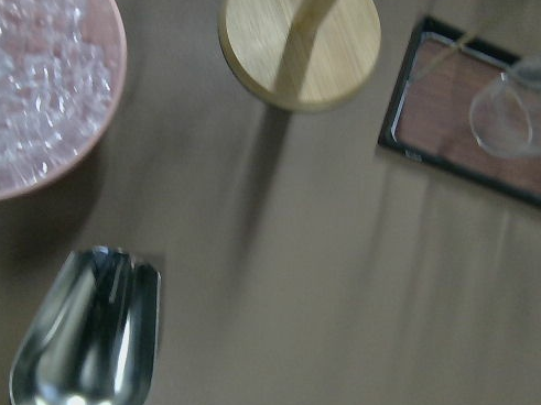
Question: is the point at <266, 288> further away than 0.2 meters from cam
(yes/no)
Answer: Yes

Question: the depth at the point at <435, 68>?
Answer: 0.515 meters

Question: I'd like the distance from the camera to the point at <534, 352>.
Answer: 0.490 meters

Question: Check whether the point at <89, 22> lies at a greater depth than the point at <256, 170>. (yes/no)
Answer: No

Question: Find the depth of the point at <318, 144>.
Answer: 0.472 meters

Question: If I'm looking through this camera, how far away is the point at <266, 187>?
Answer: 0.452 meters

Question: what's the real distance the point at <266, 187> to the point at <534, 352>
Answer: 0.300 meters

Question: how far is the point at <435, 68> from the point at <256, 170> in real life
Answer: 0.212 meters

